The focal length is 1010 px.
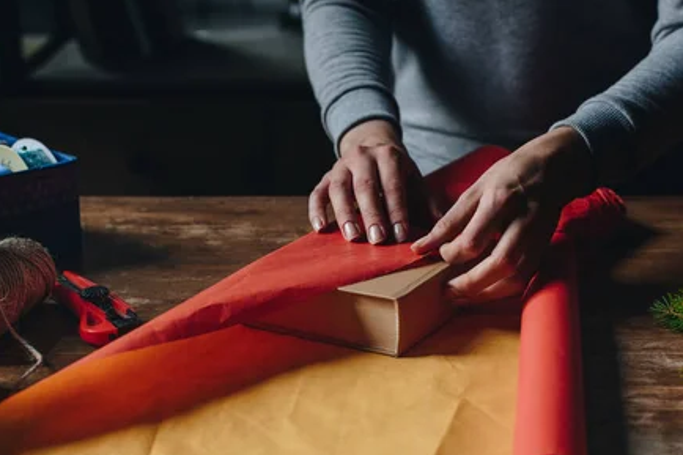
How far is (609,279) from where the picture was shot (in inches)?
39.3

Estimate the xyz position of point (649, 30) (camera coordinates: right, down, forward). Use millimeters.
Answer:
(429, -274, 1393)

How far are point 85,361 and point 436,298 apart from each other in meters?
0.29

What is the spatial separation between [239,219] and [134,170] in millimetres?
1162

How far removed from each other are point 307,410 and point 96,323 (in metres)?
0.26

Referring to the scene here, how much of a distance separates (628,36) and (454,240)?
1.96 ft

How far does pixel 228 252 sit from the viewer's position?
3.59 feet

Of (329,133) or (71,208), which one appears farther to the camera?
(329,133)

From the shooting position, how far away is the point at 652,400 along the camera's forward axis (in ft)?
2.43

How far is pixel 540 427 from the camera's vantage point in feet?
2.05

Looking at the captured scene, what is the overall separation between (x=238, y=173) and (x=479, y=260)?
57.5 inches

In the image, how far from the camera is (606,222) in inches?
42.7

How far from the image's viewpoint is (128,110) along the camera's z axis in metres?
2.30

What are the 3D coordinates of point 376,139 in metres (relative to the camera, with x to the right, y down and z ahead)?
(0.04, -0.10, 1.17)

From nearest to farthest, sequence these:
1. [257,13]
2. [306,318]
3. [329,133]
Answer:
[306,318], [329,133], [257,13]

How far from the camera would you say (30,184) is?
1.04 m

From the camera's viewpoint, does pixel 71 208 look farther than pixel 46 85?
No

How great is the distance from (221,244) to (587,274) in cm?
40

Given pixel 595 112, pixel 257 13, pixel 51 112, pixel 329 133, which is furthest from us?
pixel 257 13

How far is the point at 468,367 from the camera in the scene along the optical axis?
2.57 feet

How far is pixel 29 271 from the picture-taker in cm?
89

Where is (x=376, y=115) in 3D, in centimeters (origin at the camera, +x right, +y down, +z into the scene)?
(4, -14, 123)

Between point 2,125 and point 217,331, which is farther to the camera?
point 2,125
